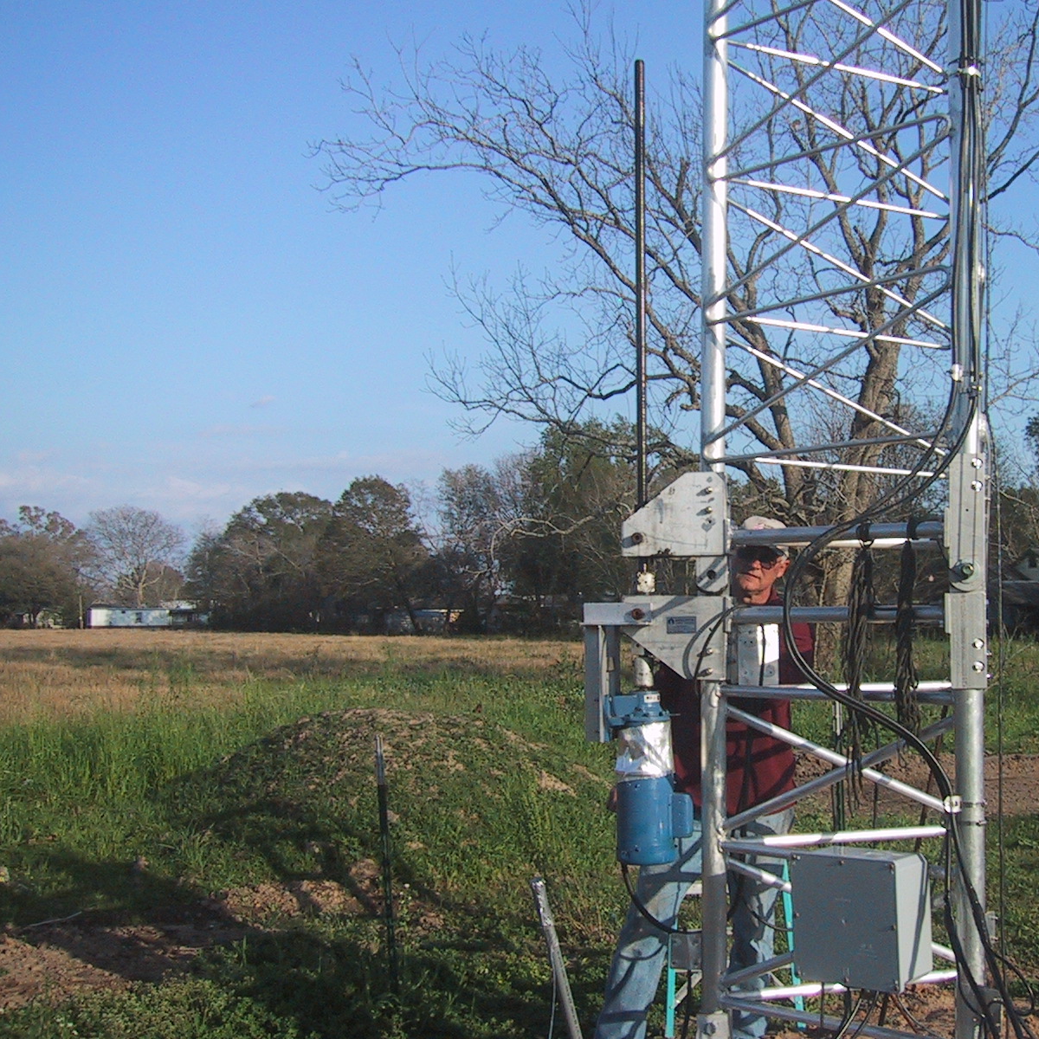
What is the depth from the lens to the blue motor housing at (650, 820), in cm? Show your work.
Edges: (656, 776), (656, 865)
Real size across the view ≈ 33.2 cm
Apparent size = 865 − 776 = 89 px
Focal length ≈ 1170 px
Distance = focal length × real size / apparent size = 1170 × 33.2 / 89 = 436.4 cm
